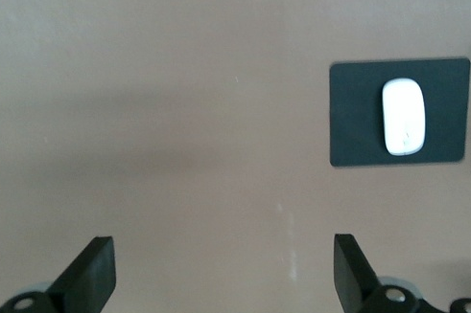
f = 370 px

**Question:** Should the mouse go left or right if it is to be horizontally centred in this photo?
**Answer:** left

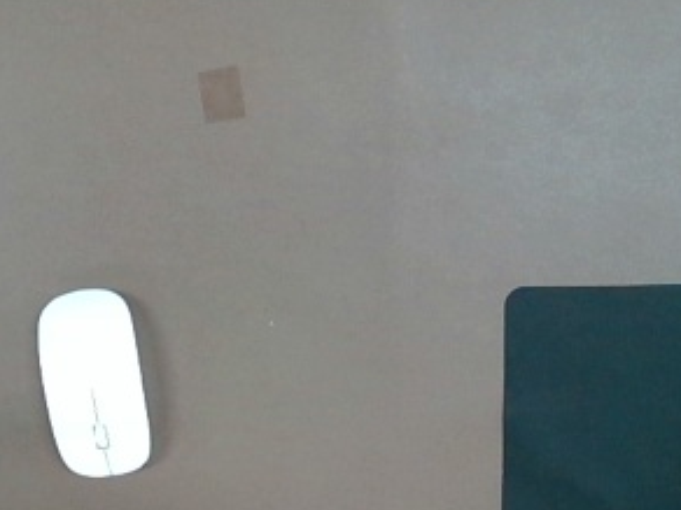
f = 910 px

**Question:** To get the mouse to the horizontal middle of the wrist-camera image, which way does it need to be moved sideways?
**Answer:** right

